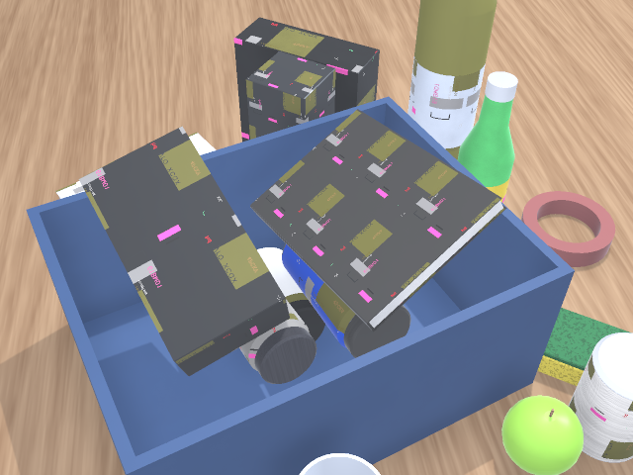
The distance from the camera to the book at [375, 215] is 664 mm.
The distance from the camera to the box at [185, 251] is 593 mm.
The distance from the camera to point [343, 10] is 1312 mm.
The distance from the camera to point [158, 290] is 582 mm.
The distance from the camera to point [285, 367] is 637 mm.
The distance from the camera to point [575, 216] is 928 mm.
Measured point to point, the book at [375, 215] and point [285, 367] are 158 mm apart.
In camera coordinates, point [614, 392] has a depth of 622 mm.
